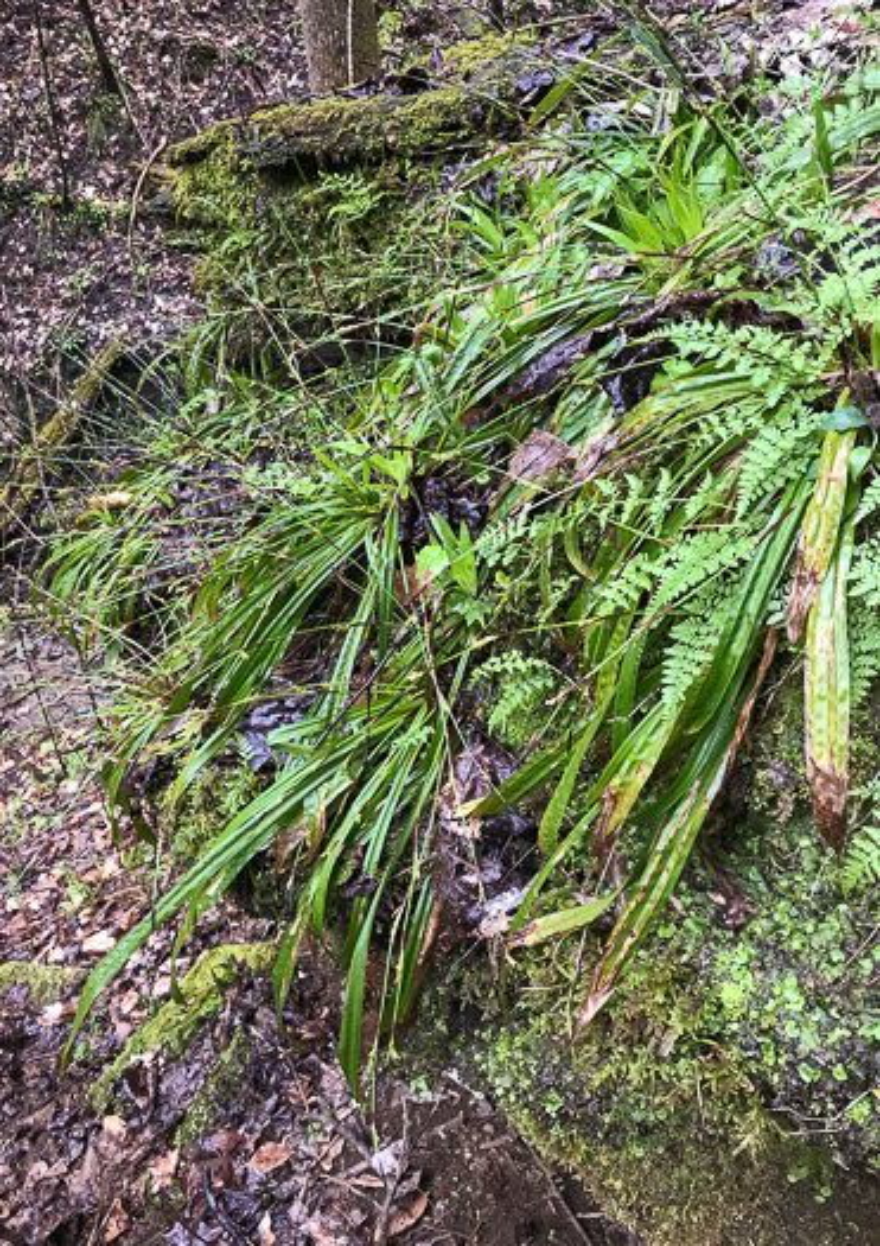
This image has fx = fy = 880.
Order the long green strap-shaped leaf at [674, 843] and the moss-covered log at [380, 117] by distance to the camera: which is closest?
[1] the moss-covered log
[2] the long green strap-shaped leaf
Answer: 2
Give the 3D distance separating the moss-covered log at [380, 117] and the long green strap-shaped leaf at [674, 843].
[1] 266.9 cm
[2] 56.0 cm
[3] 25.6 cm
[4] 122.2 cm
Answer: 4
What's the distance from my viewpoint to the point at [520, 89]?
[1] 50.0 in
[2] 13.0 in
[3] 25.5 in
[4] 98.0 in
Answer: 1
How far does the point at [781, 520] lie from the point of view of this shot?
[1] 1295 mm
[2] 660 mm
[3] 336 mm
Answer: 2
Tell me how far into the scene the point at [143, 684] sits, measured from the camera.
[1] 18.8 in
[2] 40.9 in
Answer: 2
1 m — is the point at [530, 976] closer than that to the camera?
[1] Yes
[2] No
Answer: 1
